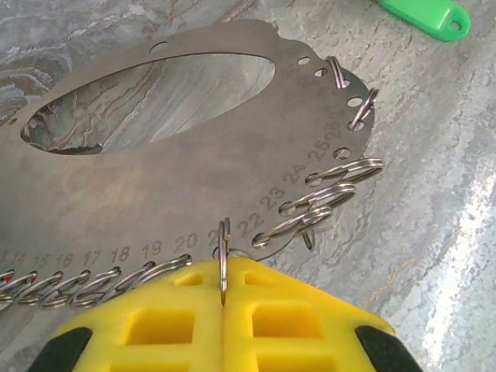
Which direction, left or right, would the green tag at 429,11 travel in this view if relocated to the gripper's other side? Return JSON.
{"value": "left"}
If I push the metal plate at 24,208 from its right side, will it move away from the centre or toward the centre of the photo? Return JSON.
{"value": "away from the centre"}
